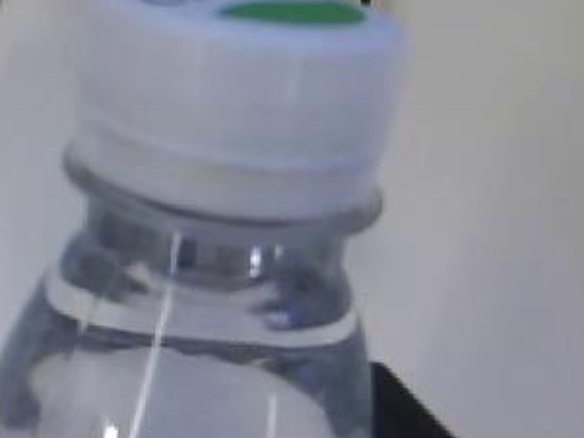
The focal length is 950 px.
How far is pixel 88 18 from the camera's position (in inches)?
14.49

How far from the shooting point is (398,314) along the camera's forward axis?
35.9 centimetres

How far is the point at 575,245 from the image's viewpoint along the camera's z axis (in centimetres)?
36.8

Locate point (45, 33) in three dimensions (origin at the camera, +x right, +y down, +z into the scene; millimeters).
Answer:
(-97, -74, 368)

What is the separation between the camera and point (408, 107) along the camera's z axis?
0.374 metres

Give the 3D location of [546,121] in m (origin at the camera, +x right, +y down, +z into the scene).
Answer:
(0.095, -0.037, 0.377)

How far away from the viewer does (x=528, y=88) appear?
0.378 m

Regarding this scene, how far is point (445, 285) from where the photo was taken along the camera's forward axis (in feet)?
1.187

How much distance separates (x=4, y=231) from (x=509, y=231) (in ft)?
0.621

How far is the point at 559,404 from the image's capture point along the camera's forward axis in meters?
0.357

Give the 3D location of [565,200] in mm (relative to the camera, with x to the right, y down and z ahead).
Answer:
(100, -7, 371)

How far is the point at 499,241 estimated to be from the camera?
366 mm

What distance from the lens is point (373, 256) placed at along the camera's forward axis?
1.186 ft
